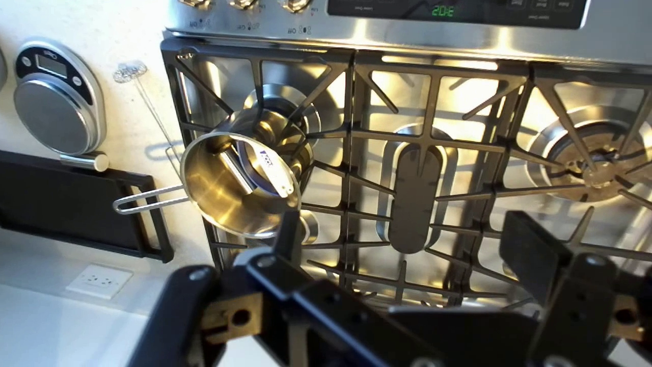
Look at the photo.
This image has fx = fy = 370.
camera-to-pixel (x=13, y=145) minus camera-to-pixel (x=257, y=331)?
Around 0.636 meters deeper.
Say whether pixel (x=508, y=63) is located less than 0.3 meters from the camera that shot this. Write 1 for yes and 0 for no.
0
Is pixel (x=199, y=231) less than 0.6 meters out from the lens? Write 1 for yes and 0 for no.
0
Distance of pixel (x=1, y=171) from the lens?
Its depth is about 0.787 meters.
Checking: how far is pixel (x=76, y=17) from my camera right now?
I'd estimate 0.567 meters.
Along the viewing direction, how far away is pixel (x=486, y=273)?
The depth is 0.653 meters.
